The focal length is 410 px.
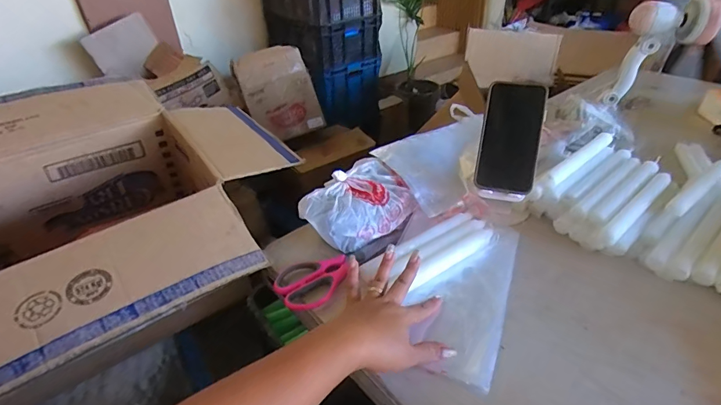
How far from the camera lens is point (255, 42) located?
7.662ft

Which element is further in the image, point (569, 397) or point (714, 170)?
point (714, 170)

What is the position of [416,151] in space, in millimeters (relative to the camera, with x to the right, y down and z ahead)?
(94, -87, 690)

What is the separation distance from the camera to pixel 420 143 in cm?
71.3

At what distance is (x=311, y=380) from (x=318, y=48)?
175.8 cm

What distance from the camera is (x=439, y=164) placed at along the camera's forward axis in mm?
669

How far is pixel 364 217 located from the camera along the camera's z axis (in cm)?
56.8

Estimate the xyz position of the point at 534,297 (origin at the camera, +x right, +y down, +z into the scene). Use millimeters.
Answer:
(216, 118, 507)

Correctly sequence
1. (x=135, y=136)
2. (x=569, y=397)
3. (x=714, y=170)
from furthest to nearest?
(x=135, y=136), (x=714, y=170), (x=569, y=397)

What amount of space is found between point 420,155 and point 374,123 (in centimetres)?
165.1

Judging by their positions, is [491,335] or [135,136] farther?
[135,136]

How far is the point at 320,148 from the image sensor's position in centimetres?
168.5

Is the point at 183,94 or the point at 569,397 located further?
the point at 183,94

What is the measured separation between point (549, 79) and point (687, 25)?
2.458ft

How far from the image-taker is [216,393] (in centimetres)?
34.5

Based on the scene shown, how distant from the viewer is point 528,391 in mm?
408

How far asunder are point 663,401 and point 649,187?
1.067ft

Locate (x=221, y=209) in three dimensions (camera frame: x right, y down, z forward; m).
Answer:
(-0.191, 0.009, 0.564)

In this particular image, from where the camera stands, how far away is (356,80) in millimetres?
2060

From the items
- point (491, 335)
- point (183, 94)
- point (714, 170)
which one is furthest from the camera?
point (183, 94)

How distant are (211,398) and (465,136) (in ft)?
1.97

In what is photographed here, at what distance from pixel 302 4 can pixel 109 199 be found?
155.7 centimetres

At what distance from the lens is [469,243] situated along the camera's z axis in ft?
1.89
